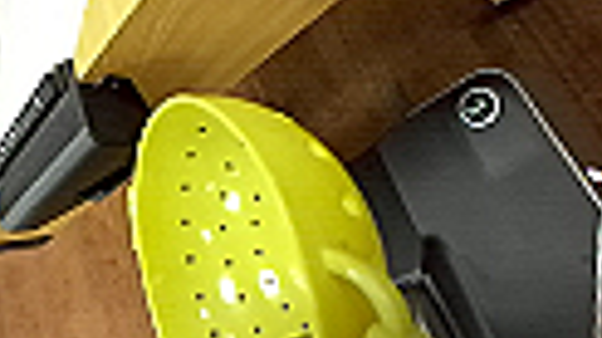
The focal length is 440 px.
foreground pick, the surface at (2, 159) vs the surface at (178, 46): The surface at (178, 46)
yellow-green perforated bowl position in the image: (237, 257)
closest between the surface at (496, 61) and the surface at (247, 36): The surface at (247, 36)
